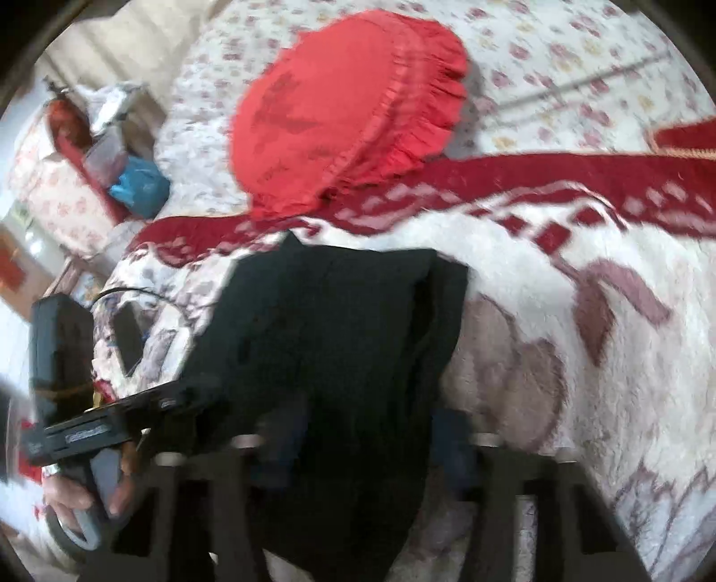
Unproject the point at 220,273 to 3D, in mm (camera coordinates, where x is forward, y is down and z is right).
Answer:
(323, -58, -182)

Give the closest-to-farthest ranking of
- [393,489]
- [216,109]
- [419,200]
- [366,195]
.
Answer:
[393,489] → [419,200] → [366,195] → [216,109]

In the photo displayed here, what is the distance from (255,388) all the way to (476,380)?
112mm

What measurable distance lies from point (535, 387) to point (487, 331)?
3.7 centimetres

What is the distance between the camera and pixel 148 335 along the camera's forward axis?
0.401m

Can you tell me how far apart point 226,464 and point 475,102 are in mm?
424

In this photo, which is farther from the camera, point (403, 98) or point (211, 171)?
point (211, 171)

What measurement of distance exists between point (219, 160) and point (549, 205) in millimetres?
669

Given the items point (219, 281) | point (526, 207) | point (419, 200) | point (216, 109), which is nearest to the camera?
point (526, 207)

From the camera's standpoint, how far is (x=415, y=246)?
178 mm

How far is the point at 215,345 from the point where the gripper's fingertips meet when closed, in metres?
0.111

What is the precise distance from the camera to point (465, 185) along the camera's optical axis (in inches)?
7.87

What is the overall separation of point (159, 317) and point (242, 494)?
47.3 cm

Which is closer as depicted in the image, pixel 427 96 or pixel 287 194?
pixel 427 96

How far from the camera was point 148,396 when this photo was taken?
11.7 cm

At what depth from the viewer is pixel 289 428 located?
86 mm

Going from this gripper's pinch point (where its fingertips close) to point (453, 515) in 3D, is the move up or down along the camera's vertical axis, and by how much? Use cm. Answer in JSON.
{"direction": "down", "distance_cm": 4.8}

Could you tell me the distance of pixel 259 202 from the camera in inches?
14.99

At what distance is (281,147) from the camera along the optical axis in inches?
11.77

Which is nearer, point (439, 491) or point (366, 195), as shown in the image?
point (439, 491)

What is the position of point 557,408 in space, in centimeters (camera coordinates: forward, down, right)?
(8.9, 3.8, 8.3)

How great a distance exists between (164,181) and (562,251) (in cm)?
128.4

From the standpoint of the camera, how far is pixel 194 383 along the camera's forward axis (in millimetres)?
136

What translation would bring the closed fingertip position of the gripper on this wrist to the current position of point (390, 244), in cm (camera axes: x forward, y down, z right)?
(6.4, -8.9, 2.1)

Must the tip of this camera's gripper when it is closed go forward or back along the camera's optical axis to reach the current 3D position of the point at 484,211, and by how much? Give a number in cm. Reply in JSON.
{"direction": "forward", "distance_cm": 4.1}

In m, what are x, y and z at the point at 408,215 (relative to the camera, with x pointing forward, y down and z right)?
(0.202, -0.079, 0.037)

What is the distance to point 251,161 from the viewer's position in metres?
0.338
